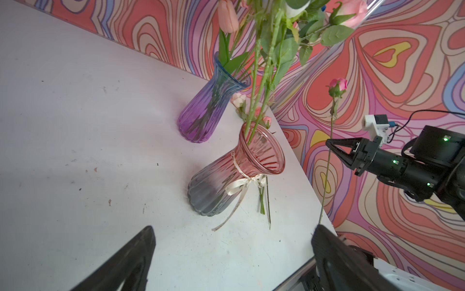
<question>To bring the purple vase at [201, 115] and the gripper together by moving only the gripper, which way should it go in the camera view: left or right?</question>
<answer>Left</answer>
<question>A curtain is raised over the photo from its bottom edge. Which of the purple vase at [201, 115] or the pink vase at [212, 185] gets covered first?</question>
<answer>The pink vase</answer>
